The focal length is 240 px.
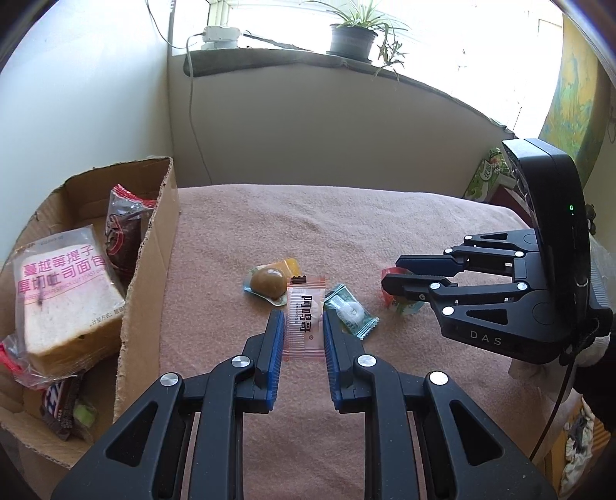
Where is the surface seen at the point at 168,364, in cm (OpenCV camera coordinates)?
(-9.2, 7.4, 13.1)

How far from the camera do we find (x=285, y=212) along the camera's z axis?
25.3 centimetres

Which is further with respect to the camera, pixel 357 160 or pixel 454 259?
pixel 357 160

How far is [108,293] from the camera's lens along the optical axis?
0.109 metres

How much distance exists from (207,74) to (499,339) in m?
0.718

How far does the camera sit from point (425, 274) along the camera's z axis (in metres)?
0.176

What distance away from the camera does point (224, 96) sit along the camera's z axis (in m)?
0.499

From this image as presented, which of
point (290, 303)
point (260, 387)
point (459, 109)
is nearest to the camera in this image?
point (260, 387)

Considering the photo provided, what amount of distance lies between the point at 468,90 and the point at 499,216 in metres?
0.842

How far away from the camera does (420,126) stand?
63.3 centimetres

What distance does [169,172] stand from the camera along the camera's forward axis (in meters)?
0.179

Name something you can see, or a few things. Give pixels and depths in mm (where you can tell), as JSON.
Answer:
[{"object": "pink-and-white candy wrapper", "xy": [305, 323], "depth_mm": 117}, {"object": "green mint candy", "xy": [350, 311], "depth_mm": 173}, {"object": "green packet", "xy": [485, 179], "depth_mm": 759}, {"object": "dark red packet", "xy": [123, 230], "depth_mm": 148}, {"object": "open cardboard box", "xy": [148, 269], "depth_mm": 131}, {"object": "plant pot", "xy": [352, 38]}]

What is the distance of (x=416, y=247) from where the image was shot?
0.805ft

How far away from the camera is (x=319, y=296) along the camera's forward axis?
126 mm

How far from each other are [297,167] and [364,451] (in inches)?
27.68

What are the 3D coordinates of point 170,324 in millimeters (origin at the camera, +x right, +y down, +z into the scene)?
(-98, 51, 151)

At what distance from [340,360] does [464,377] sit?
0.153 meters

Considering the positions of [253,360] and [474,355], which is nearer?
[253,360]
